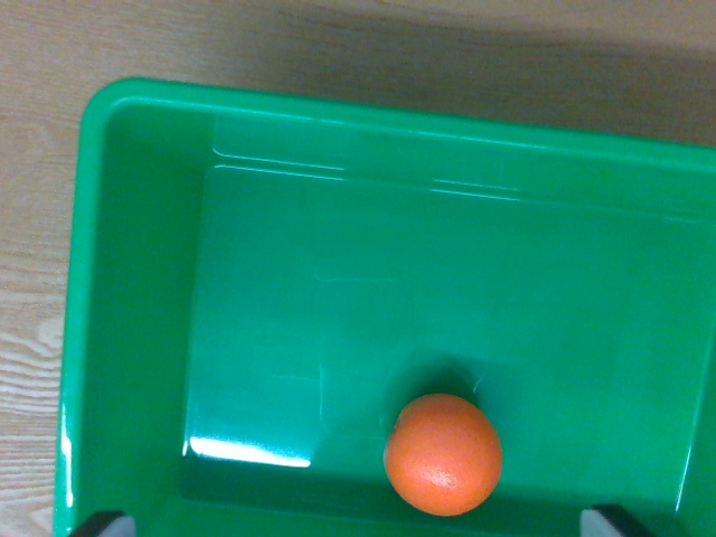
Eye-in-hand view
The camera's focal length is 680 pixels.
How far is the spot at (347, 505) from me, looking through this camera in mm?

468 millimetres

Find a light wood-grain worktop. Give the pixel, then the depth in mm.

(39, 224), 437 millimetres

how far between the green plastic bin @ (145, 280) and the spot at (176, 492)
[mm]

169 millimetres

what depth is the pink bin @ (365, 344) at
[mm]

Pink bin not visible

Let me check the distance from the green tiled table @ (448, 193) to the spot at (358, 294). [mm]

No green tiled table visible

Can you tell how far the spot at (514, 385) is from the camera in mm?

457 millimetres

